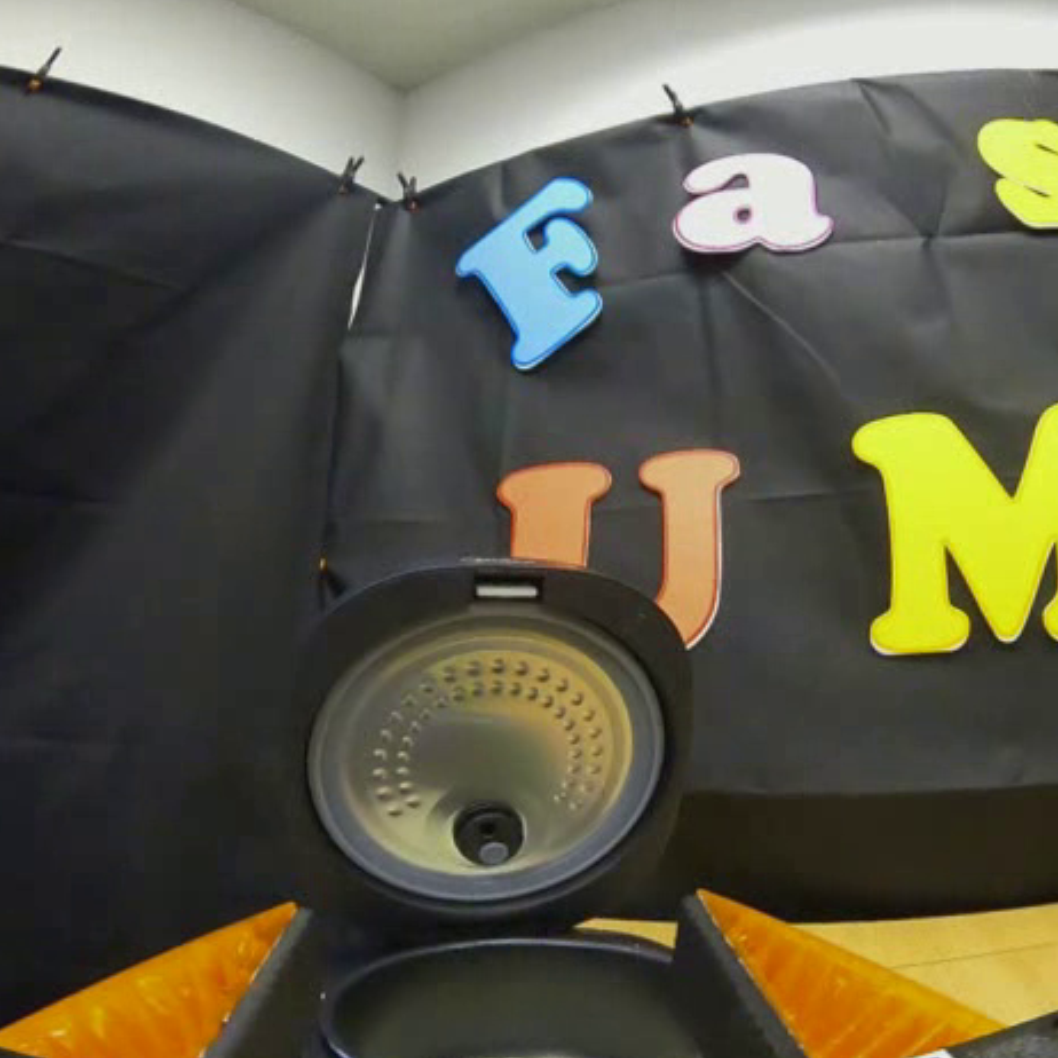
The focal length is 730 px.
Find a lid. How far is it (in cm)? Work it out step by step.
Pixel: (495, 685)
Edge pixels: (291, 747), (683, 747)
Size in the image = 683 - 291 = 392 px
Physical size ≈ 20.7 cm
Distance from the camera = focal length * physical size / size in the image = 730 * 20.7 / 392 = 38.5 cm
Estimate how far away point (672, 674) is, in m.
0.36
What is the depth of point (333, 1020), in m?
0.28
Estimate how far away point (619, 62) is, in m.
1.26
